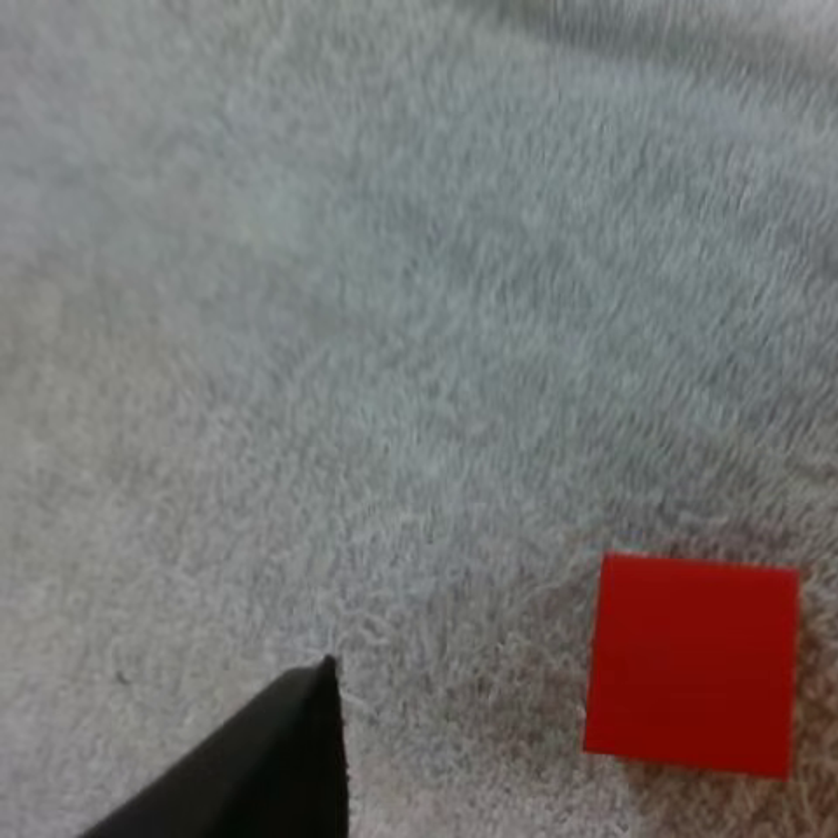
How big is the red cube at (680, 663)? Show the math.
True span ~ 3.7 cm
Edge pixels: (592, 655), (793, 674)
Apparent span = sqrt((793 - 592)**2 + (674 - 655)**2) = 202 px
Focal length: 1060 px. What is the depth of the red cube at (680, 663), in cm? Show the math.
Depth = focal length * true span / apparent span = 1060 * 3.7 / 202 = 19.4 cm
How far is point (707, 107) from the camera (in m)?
0.27
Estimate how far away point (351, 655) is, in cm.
25.5
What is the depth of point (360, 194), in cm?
28.5
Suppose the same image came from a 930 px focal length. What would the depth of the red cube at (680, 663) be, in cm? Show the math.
Depth = focal length * true span / apparent span = 930 * 3.7 / 202 = 17.0 cm
